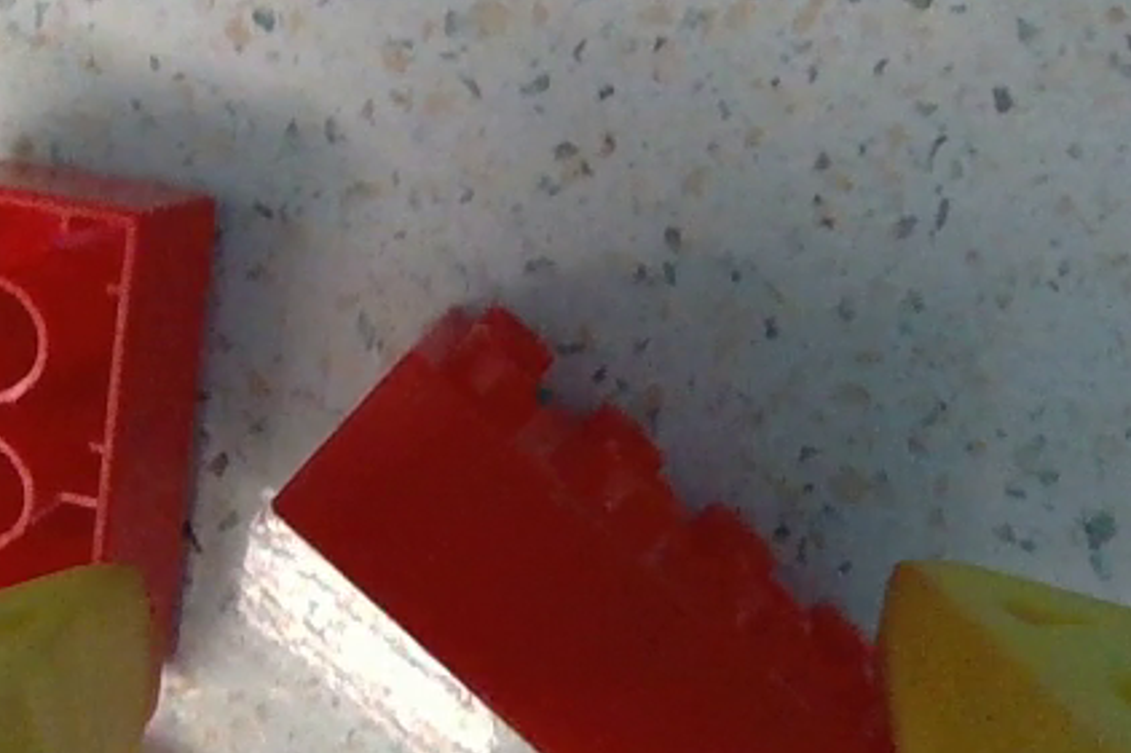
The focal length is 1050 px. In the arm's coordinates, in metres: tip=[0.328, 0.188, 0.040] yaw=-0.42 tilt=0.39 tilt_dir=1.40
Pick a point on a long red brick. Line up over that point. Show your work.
Long red brick: pixel (521, 566)
Where the gripper would land: (514, 611)
Error right in the picture ~ 0.002 m
Error up in the picture ~ 0.004 m
Picture right, in the arm's axes = (cos(yaw), sin(yaw)) = (cos(-0.42), sin(-0.42)) = (0.913, -0.408)
Picture up, in the arm's axes = (-sin(yaw), cos(yaw)) = (0.408, 0.913)
Move = error right * picture right + error up * picture up = 0.002 * (0.913, -0.408) + 0.004 * (0.408, 0.913) = (0.003, 0.003) m
New position = tip + move = (0.328, 0.188) + (0.003, 0.003) = (0.331, 0.191) m
Distance to move = sqrt(0.003**2 + 0.003**2) = 0.004 m
Already lined up (within 0.02 m)? 0.004 < 0.02, so yes
